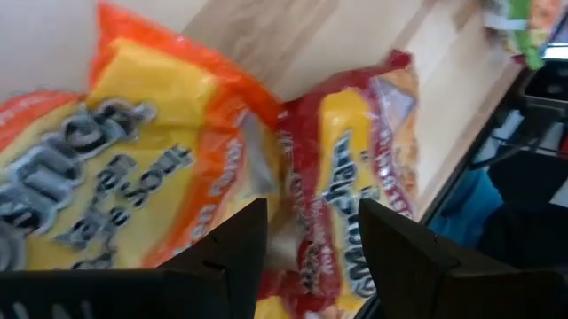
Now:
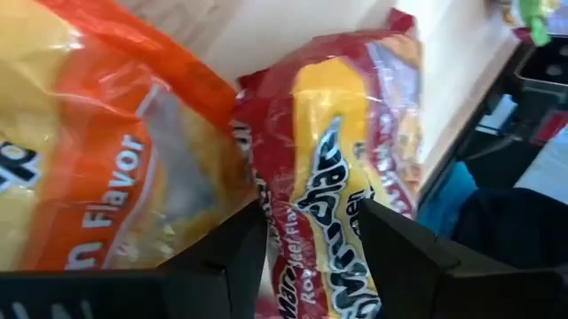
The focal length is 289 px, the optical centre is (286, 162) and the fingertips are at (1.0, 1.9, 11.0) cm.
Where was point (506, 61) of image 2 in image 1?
[511, 82]
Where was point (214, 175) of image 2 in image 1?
[274, 168]
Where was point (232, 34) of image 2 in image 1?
[291, 73]
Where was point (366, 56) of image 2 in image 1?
[371, 86]
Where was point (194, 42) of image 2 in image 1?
[268, 80]
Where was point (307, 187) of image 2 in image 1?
[329, 180]
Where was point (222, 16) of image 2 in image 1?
[285, 62]
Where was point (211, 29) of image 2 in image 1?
[278, 71]
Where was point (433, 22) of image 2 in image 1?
[440, 54]
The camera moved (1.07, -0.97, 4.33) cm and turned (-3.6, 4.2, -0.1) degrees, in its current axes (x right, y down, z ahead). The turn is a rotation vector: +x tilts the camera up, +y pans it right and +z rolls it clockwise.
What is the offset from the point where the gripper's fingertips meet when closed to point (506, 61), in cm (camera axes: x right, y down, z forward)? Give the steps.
Match in image 1: (511, 82)
Lens distortion: small
Corrected for the turn = (511, 82) rotated by (3.6, -4.2, 0.1) degrees = (483, 67)
Shift in x = 483 - 506 = -23 px
Pixels from centre = 483 - 286 = 197 px
Depth = (focal length * move right - pixels from centre * move ahead) / shift = (289 * 1.07 - 197 * 4.33) / (-23) = (309.23 - 853.01) / (-23) = -543.78 / (-23) = 23.6 cm
Right of the camera ≈ 18.2 cm
Down from the camera ≈ -8.4 cm
From the fingertips = (right, down, depth) - fingertips = (18.2, -8.4, 23.6) - (1.0, 1.9, 11.0) = (17.2, -10.3, 12.6) cm
Between the fingers? no
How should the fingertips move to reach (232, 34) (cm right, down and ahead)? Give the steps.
Match in image 1: (291, 73)
Lens distortion: small
Corrected for the turn = (291, 73) rotated by (3.6, -4.2, 0.1) degrees = (270, 53)
Shift in x = 270 - 232 = 38 px
Pixels from centre = 270 - 286 = -16 px
Depth = (focal length * move right - pixels from centre * move ahead) / shift = (289 * 1.07 - (-16) * 4.33) / 38 = (309.23 - (-69.28)) / 38 = 378.51 / 38 = 10.0 cm
Right of the camera = (x - centre x) * depth / focal length = (232 - 286) * 10.0 / 289 = -1.9 cm
Down from the camera = (y - centre y) * depth / focal length = (34 - 162) * 10.0 / 289 = -4.4 cm
From the fingertips = (right, down, depth) - fingertips = (-1.9, -4.4, 10.0) - (1.0, 1.9, 11.0) = (-2.9, -6.3, -1.0) cm
Between the fingers? no
